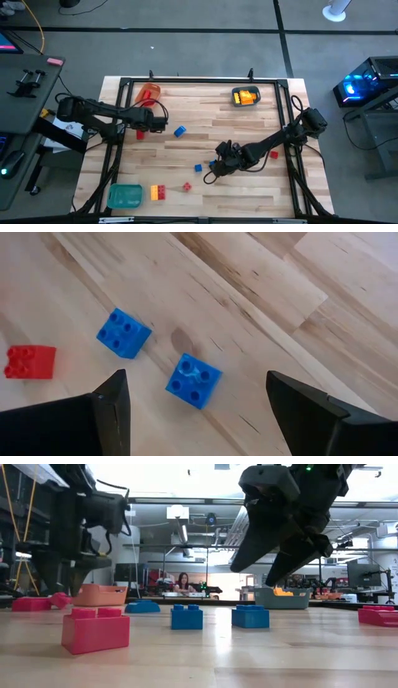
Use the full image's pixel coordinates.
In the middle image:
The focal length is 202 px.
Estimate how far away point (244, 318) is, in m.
0.17
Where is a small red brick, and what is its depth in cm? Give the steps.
Location: (30, 362)
Edge pixels: (30, 345), (30, 378)
Apparent span = 378 - 345 = 33 px
Real span ≈ 3.1 cm
Distance from the camera = focal length · real span / apparent span = 202 · 3.1 / 33 = 19.0 cm
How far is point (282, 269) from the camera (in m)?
0.17
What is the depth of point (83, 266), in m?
0.21
